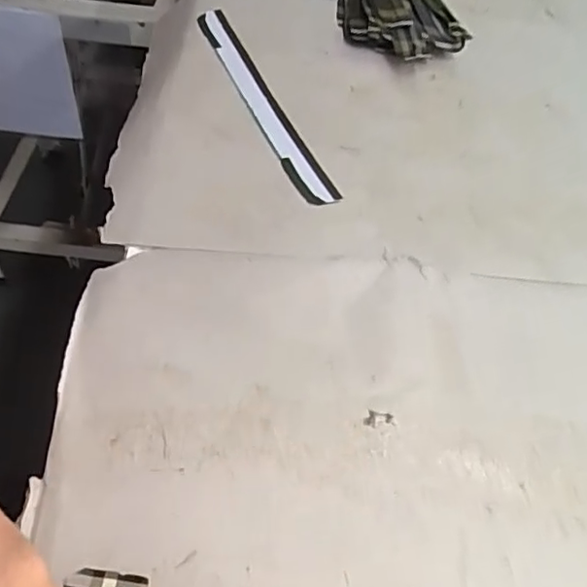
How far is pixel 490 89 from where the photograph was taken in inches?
23.33

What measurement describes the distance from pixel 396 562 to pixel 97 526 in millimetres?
153

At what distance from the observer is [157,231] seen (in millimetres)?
415

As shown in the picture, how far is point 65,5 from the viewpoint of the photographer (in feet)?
2.64

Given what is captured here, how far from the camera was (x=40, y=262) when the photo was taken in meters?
1.25

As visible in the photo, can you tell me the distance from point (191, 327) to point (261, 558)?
142 millimetres

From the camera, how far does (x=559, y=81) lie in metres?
0.61

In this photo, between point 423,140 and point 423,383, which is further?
point 423,140

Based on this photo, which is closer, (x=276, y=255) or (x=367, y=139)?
(x=276, y=255)

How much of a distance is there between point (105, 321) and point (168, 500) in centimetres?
12.1

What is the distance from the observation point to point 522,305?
430 millimetres

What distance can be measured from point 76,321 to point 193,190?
0.14 m

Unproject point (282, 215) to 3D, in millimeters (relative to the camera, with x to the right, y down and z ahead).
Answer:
(-9, -58, 446)

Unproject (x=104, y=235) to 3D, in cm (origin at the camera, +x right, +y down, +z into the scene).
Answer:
(-13.2, -4.0, 41.2)

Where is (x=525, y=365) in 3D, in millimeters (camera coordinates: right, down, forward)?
(149, 47, 401)

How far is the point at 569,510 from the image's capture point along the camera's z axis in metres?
0.35

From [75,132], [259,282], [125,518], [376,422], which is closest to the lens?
[125,518]

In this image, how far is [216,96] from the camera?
52.2cm

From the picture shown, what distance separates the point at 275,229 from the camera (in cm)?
43.5

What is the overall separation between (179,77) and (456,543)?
43.4cm

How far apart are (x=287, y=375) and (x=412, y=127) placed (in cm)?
27.2

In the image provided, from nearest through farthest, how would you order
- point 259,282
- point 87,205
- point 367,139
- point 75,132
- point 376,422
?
point 376,422 → point 259,282 → point 367,139 → point 75,132 → point 87,205
